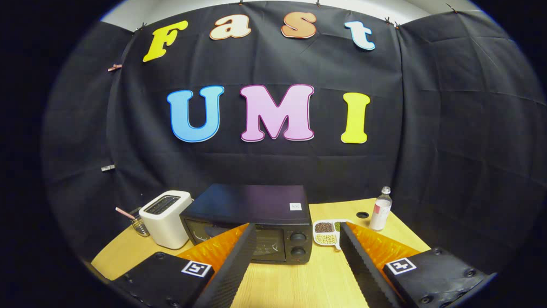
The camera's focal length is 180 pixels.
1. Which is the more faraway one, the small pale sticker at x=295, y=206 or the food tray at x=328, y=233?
The food tray
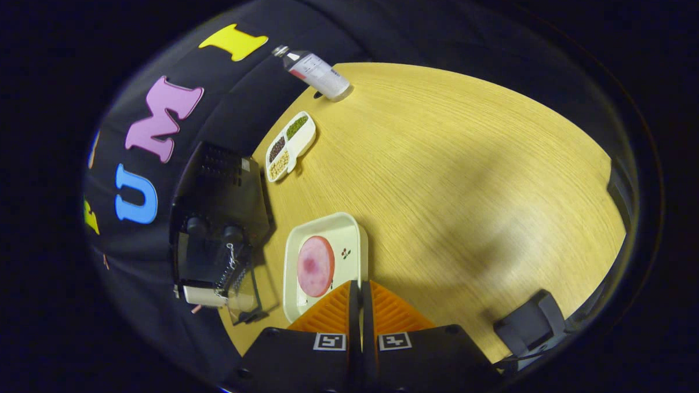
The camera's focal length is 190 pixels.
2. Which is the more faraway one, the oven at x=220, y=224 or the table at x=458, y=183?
The oven
